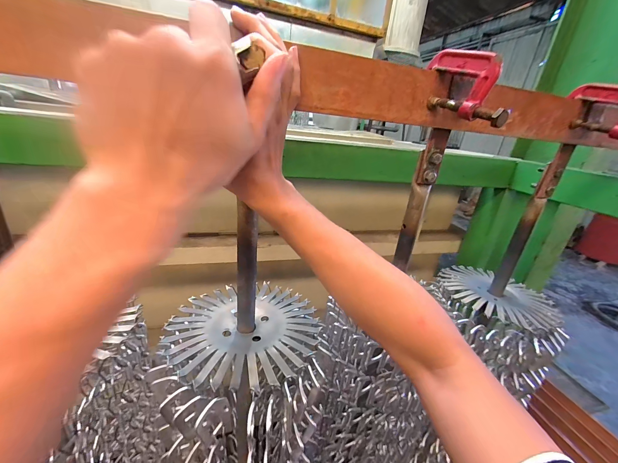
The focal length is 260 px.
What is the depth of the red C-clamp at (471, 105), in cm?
27.3
